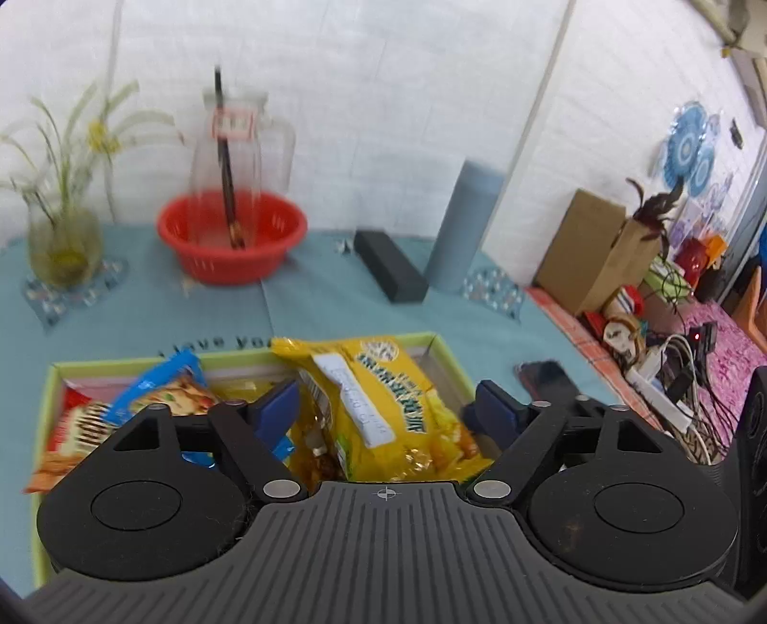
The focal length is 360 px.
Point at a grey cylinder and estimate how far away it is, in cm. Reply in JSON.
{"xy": [478, 185], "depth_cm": 43.2}
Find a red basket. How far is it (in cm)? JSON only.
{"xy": [281, 228], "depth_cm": 46.7}
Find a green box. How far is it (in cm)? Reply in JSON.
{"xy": [427, 349], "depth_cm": 28.2}
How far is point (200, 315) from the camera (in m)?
0.35
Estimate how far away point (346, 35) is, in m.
0.39
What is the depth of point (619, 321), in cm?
69.6
